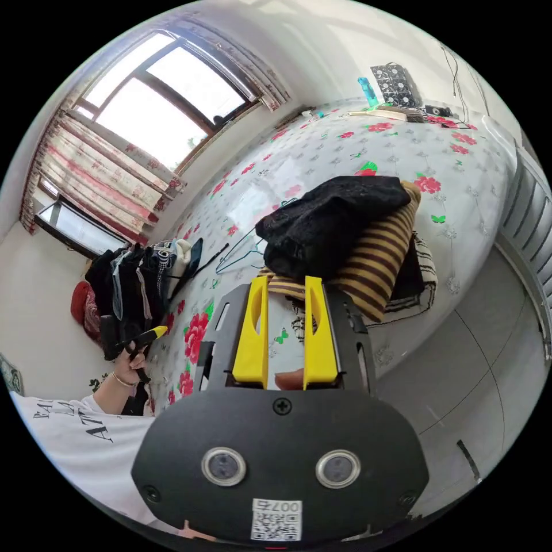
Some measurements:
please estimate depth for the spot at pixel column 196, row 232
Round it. 109 centimeters.
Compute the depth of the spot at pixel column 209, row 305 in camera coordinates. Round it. 59 centimeters.
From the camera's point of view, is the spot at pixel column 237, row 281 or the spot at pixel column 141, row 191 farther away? The spot at pixel column 141, row 191.
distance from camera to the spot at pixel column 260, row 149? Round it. 121 centimeters.
